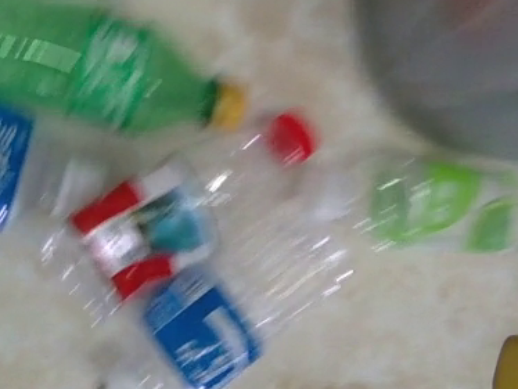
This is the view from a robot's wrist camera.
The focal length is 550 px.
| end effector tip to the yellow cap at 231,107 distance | 219 mm |
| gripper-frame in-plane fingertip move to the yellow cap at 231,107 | Right 4 mm, down 34 mm |
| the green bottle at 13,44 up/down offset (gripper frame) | Up 10 mm |
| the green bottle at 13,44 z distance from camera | 252 mm |
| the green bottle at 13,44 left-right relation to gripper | Left |
